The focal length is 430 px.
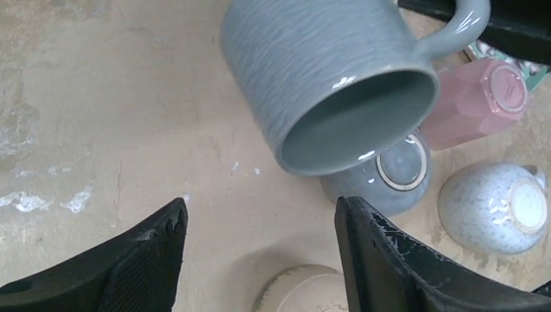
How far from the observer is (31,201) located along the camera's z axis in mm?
346

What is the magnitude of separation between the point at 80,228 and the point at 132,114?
105mm

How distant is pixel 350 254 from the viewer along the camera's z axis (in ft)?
0.44

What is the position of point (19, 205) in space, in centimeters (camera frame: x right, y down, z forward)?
(-20.2, 3.9, 34.3)

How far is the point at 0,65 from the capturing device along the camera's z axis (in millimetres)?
353

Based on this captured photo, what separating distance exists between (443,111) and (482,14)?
24.5 cm

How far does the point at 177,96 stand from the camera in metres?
0.40

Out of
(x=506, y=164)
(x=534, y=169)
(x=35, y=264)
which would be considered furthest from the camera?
(x=534, y=169)

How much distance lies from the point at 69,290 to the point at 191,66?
0.35 metres

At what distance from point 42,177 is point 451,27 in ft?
1.06

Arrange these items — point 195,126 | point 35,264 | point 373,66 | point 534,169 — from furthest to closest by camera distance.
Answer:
point 534,169 → point 195,126 → point 35,264 → point 373,66

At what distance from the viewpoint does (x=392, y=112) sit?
23.1cm

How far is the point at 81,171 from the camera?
0.36m

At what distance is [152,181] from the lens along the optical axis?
1.243 feet

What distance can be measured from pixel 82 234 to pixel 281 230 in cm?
17.3

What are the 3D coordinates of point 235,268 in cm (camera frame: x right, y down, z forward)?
(-3.6, 10.1, 39.1)

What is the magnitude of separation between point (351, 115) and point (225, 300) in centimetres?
22.5

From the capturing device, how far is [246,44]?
0.21 meters

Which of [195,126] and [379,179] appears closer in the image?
[379,179]

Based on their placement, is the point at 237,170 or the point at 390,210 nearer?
the point at 390,210

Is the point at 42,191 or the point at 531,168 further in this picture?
the point at 531,168

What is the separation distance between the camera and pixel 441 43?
0.623 ft

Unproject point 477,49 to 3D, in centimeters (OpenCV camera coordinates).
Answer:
(25.9, -13.6, 52.6)
